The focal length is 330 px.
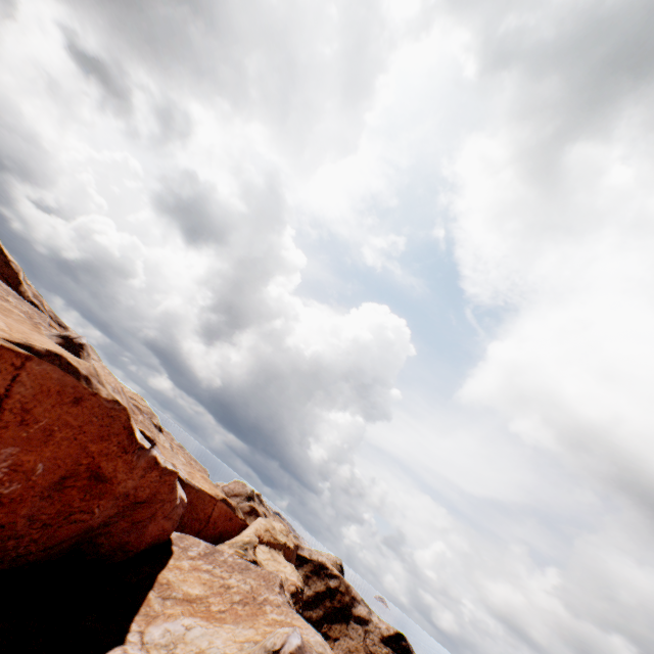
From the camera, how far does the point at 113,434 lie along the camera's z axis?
14477 mm

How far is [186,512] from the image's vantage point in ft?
111

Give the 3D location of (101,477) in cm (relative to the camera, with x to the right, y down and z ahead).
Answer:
(-1045, 699, 1516)

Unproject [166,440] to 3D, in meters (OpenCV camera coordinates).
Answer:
(-22.95, 16.25, 46.62)

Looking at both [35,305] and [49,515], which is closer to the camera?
[49,515]

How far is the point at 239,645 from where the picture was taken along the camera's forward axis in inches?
645

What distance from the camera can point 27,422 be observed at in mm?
10992

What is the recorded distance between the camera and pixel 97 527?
711 inches

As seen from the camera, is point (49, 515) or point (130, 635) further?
point (130, 635)

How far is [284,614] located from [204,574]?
6.00 m

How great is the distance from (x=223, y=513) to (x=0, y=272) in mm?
43421

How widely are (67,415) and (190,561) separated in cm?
1703

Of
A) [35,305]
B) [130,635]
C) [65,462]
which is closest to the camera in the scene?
[65,462]

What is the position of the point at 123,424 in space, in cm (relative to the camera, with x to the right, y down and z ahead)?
(-914, 437, 1466)

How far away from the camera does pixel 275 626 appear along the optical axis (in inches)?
742

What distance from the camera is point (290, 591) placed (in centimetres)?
3266

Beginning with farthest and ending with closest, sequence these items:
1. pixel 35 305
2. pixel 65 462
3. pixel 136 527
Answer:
1. pixel 35 305
2. pixel 136 527
3. pixel 65 462

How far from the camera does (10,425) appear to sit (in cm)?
1066

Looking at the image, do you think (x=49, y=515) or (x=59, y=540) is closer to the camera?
(x=49, y=515)

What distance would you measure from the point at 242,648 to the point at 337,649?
104ft

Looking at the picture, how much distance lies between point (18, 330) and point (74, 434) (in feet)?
14.6

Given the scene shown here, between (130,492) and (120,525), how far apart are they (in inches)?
165

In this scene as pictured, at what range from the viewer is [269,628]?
60.9 ft
